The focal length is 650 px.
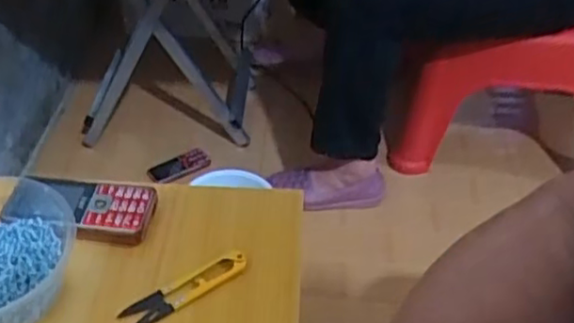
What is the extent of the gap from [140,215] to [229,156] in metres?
1.050

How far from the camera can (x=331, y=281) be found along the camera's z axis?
3.793ft

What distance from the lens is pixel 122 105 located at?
56.95 inches

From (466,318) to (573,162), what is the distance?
4.102 feet

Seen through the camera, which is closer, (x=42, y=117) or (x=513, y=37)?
(x=513, y=37)

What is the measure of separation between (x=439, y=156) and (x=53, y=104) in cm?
88.3

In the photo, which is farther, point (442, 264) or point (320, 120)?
point (320, 120)

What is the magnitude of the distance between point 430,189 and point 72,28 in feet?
2.888

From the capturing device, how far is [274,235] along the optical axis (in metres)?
0.529

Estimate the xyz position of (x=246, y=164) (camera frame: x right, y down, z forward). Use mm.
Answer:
(-104, 8, 1611)

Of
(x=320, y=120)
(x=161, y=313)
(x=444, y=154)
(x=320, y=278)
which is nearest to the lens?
(x=161, y=313)

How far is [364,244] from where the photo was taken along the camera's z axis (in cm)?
123.4

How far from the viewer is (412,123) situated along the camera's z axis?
1.336m

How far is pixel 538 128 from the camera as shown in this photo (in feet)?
4.998

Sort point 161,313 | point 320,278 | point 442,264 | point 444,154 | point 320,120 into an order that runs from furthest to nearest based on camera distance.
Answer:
1. point 444,154
2. point 320,120
3. point 320,278
4. point 161,313
5. point 442,264

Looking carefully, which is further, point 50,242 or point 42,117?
point 42,117

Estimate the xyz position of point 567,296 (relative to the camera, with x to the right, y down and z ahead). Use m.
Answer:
(0.139, 0.069, 0.349)

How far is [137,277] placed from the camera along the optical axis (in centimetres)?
49.4

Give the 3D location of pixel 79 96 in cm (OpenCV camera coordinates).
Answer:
(-53.4, -16.9, 161.7)

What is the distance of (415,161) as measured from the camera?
4.537 feet

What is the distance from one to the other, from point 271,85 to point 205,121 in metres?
0.186

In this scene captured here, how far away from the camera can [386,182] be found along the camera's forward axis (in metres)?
1.335

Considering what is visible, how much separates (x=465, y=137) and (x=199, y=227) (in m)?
1.068
